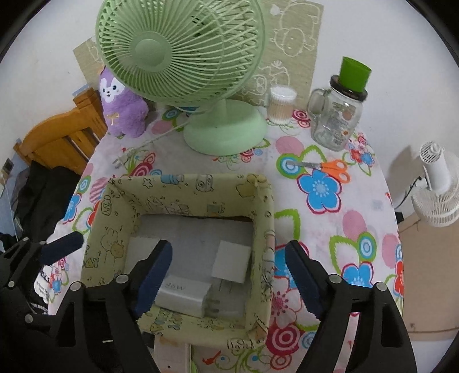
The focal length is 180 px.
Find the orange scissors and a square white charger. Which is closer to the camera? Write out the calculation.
Orange scissors: at (327, 168), depth ~ 28.6 cm
Square white charger: at (234, 261), depth ~ 19.6 cm
Compare the depths: 19.6 < 28.6
Closer to the camera: square white charger
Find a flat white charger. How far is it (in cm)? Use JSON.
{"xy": [184, 295], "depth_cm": 15.9}
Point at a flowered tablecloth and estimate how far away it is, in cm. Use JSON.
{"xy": [359, 229], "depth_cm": 22.7}
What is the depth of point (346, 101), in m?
0.21
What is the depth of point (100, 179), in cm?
31.9
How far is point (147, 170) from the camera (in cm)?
31.6
